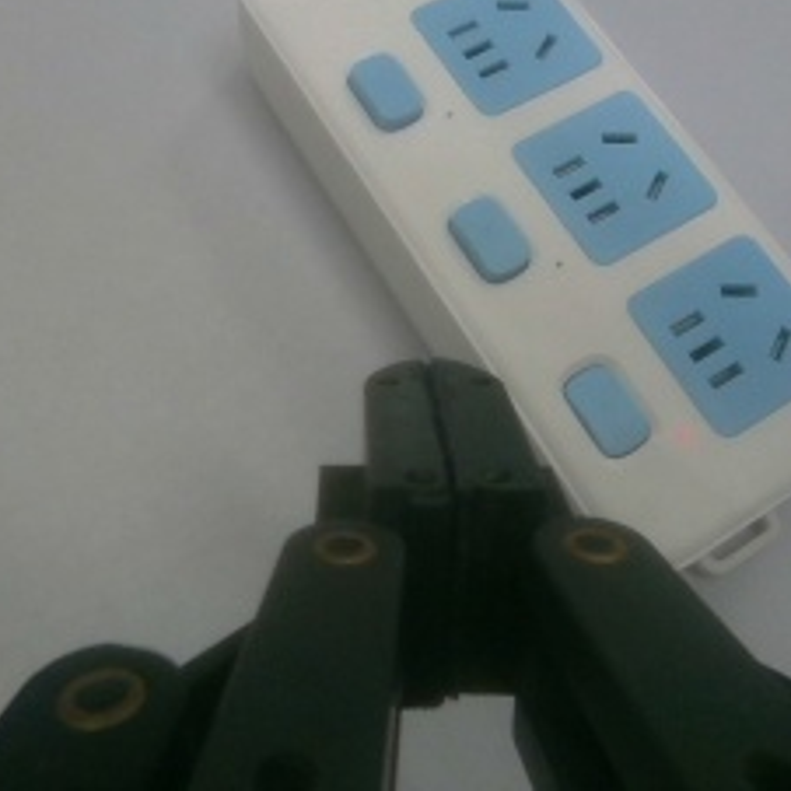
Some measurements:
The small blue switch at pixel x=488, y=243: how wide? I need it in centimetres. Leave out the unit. 1.2
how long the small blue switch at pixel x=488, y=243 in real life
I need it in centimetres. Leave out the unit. 1.8
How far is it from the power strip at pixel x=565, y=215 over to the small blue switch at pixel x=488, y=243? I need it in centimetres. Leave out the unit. 1.9
